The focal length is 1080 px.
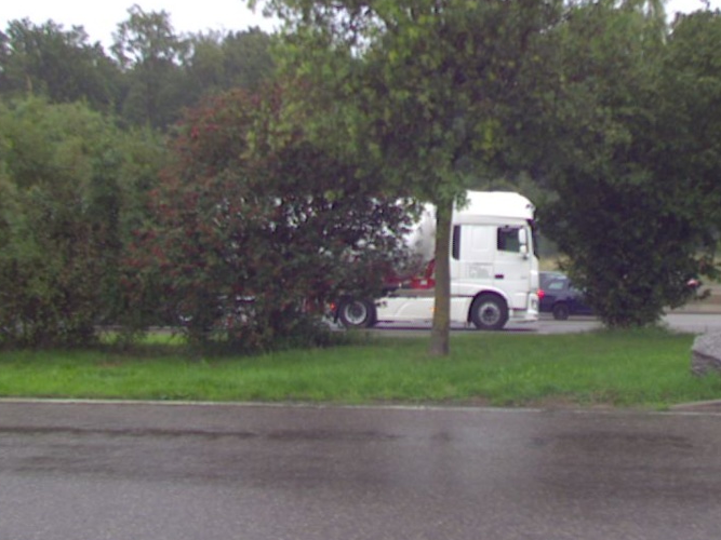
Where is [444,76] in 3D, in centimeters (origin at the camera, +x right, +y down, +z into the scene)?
(110, -244, 1391)

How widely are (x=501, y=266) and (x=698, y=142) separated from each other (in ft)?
42.8

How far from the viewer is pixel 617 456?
17.4 m

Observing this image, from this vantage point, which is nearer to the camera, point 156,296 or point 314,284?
point 314,284

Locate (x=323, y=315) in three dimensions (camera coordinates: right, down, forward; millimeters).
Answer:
(-534, 667, 16245)

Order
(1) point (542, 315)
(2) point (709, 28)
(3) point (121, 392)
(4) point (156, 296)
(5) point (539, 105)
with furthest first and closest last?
(1) point (542, 315)
(4) point (156, 296)
(2) point (709, 28)
(5) point (539, 105)
(3) point (121, 392)

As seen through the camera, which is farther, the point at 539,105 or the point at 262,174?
the point at 262,174

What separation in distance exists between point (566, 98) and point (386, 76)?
251 cm

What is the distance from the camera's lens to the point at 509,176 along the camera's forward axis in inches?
687

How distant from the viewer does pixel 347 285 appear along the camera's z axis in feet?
51.8

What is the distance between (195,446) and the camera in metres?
16.0

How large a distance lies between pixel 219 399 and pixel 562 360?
4.80 meters

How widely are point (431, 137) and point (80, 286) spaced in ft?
22.3

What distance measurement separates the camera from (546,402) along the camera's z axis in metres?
11.7

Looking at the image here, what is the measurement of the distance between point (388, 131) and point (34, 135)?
762 centimetres

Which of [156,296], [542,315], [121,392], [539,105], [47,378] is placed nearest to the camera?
[121,392]

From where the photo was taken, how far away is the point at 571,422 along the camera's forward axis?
976cm

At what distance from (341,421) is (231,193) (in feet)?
24.3

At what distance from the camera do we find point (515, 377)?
41.1 ft

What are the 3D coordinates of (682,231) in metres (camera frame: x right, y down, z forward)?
(5.46, -0.63, 18.02)

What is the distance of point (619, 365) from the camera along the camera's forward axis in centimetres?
1324

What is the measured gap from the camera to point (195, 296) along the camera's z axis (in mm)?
16008

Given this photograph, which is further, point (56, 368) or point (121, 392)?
point (56, 368)
